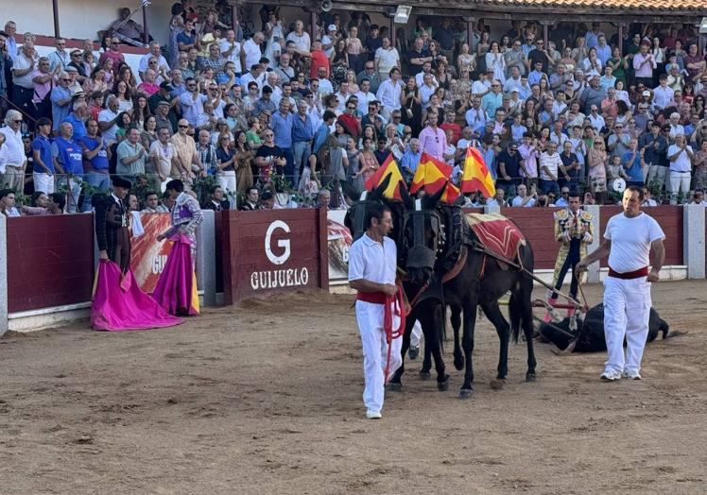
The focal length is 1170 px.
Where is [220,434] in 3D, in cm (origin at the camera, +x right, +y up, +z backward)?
(-87, -122, -770)

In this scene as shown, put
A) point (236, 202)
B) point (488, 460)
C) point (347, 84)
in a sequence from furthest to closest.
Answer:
point (347, 84) > point (236, 202) > point (488, 460)

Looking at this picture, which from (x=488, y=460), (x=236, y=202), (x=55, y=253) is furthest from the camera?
(x=236, y=202)

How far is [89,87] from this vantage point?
52.2 ft

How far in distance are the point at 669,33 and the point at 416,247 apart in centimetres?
2108

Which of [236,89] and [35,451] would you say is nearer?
[35,451]

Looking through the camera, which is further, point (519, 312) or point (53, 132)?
point (53, 132)

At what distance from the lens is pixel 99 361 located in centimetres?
1097

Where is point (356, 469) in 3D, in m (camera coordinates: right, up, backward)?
(0.02, -1.27, -6.71)

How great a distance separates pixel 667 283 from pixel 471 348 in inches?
464

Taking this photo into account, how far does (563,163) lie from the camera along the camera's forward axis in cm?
2053

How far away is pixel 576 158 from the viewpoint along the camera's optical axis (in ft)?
67.7

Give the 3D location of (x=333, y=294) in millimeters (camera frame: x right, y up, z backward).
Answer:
(-295, -680, -17047)

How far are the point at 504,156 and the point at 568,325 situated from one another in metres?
8.62

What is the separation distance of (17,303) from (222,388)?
14.0 ft

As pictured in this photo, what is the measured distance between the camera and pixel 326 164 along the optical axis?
18.0m

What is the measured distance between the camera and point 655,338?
12164mm

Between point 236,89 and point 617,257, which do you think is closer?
point 617,257

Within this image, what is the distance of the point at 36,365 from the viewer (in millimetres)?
10789

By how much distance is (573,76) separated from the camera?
23797 mm

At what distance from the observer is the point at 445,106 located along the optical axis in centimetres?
2103

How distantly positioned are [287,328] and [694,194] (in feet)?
36.0

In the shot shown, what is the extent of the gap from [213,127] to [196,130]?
0.82 ft
